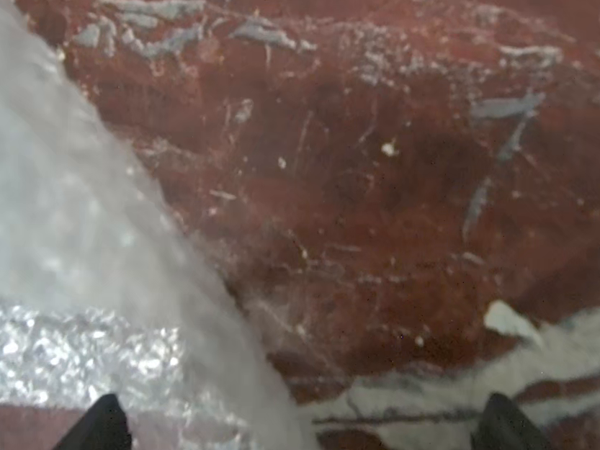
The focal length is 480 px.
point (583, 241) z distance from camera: 0.094 metres
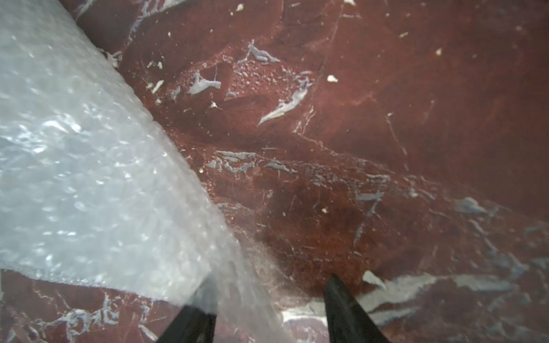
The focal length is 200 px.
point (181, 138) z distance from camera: 0.142 metres
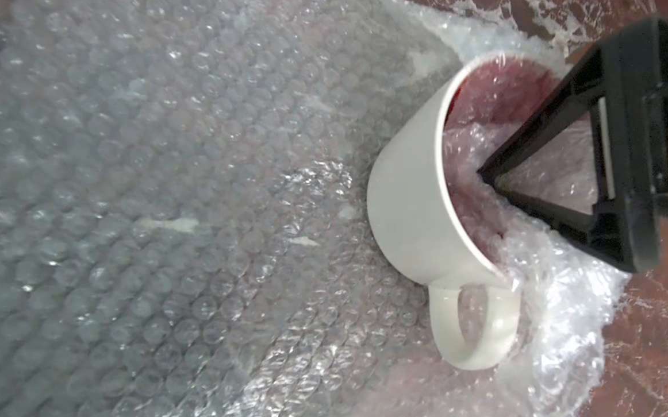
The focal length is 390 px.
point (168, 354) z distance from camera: 0.171 metres
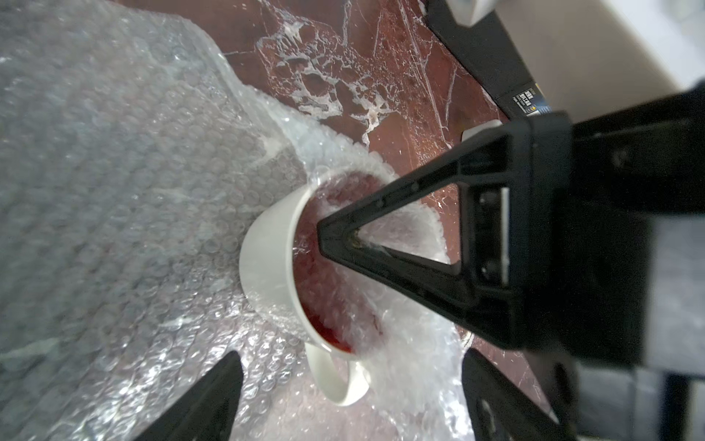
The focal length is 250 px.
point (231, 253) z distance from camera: 0.159 metres
